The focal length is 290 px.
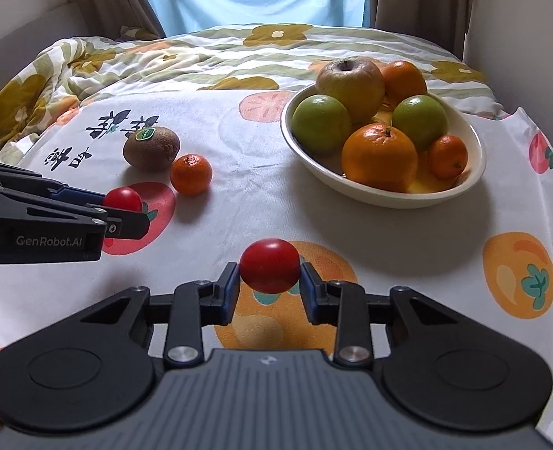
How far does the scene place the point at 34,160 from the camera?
1.015 feet

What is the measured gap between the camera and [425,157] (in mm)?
239

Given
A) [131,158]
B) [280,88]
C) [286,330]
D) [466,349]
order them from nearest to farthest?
1. [466,349]
2. [286,330]
3. [131,158]
4. [280,88]

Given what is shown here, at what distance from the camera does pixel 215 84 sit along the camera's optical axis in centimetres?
78.9

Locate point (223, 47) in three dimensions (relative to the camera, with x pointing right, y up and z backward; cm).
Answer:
(-21.0, 70.5, -99.0)

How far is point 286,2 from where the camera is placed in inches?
47.44

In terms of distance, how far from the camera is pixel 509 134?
274mm

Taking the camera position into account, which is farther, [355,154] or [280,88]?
[280,88]

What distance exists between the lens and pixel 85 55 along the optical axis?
39.26 inches

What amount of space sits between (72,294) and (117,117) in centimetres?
27.6

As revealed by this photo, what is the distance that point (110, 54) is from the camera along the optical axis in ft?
3.289

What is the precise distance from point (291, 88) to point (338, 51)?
35.1 centimetres

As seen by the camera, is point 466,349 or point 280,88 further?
point 280,88

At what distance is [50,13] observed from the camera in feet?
2.859

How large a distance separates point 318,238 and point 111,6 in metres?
1.919

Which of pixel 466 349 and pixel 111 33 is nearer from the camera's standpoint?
pixel 466 349

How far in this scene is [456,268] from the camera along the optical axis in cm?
18.5

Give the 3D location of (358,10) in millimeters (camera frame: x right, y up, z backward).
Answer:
(449, 1118, -1189)

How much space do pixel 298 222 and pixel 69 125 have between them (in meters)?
0.407

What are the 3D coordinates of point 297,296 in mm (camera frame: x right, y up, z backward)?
(14, -46, -186)

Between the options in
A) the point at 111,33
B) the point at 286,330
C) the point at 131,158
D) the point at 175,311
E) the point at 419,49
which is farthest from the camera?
the point at 111,33

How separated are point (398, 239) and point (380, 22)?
55.42 inches

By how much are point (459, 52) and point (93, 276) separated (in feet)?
5.242
